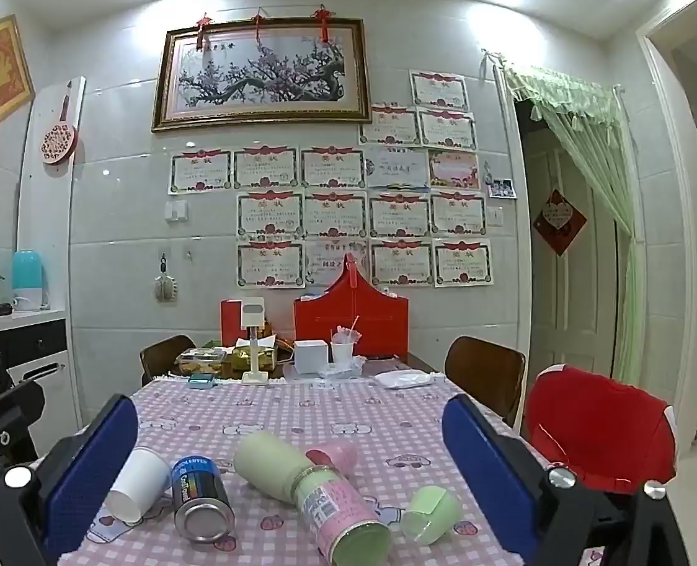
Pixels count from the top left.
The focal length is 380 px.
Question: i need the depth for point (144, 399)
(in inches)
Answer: Around 31.1 in.

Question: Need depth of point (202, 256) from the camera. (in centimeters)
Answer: Depth: 149.5 cm.

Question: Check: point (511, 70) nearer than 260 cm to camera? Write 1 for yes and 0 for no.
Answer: 1

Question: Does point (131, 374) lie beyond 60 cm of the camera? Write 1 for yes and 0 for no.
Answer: 1

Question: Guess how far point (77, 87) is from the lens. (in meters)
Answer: 1.375 m from the camera.

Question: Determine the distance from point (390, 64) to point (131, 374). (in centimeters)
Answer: It comes to 184.2 cm.

